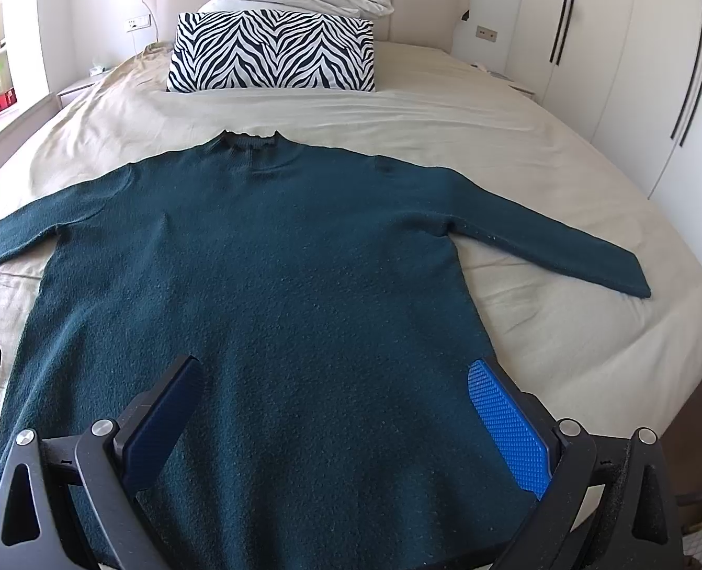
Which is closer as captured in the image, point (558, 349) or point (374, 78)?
point (558, 349)

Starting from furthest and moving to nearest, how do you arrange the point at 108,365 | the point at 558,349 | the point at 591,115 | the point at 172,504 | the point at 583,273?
the point at 591,115
the point at 583,273
the point at 558,349
the point at 108,365
the point at 172,504

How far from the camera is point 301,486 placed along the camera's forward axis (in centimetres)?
18.4

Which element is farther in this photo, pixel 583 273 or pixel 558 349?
pixel 583 273

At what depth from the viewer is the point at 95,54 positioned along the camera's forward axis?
45.61 inches

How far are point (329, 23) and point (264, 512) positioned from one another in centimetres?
101.2

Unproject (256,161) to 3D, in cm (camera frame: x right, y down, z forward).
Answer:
(-13.4, -17.6, 42.3)

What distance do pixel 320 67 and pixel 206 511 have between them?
2.959 feet

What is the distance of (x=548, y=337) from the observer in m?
0.30

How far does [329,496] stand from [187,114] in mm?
702

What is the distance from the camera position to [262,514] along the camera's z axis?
0.544 feet

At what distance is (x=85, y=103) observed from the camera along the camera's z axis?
62.1 centimetres

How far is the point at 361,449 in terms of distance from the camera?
0.677ft

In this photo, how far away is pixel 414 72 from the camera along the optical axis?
3.037ft

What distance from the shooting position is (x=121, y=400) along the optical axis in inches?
7.63

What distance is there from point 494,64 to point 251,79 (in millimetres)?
2097

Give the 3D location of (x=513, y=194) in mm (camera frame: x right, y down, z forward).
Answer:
(271, -145, 472)

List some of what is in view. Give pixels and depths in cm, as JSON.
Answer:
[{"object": "beige bedsheet", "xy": [554, 327], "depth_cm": 31.2}, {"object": "pillow", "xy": [271, 53], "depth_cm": 66.9}]
